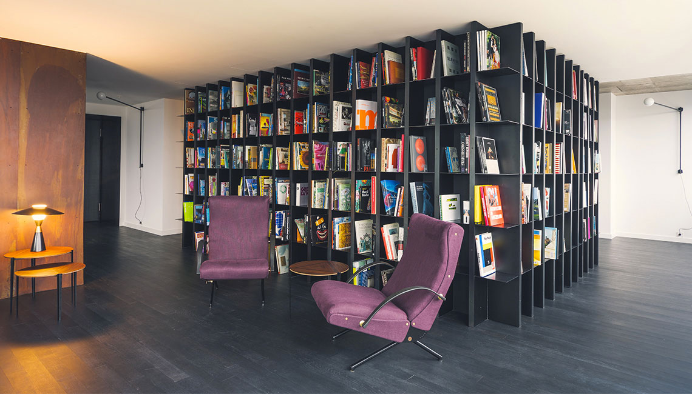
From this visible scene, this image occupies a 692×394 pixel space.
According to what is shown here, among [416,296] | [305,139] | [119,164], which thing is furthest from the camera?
[119,164]

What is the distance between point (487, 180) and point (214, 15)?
114 inches

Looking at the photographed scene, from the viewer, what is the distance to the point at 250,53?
16.5 feet

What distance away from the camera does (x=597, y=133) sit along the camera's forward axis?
6.16 meters

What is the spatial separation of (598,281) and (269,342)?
167 inches

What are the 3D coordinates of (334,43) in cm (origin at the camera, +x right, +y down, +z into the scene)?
(-12, -161, 456)

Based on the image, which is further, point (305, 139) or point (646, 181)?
point (646, 181)

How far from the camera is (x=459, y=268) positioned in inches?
160

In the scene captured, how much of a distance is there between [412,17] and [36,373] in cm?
384

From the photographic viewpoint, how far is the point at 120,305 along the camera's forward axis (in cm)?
429

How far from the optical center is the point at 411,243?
351 centimetres

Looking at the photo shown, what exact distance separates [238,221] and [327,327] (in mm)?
1660

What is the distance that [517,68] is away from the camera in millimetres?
3820

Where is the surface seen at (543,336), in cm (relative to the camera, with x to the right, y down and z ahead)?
(163, 116, 360)

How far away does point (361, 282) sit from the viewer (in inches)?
187

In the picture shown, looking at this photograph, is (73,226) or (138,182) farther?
(138,182)

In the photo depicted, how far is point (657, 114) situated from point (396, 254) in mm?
7056

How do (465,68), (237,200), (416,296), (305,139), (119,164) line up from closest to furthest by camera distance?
(416,296) < (465,68) < (237,200) < (305,139) < (119,164)

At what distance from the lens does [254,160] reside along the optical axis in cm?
624

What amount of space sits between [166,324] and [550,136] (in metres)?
4.23

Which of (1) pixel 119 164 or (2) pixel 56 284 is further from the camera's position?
(1) pixel 119 164

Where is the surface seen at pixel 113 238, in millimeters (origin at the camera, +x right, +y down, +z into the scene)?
(-4357, 778, 8156)

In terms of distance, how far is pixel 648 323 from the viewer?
391cm
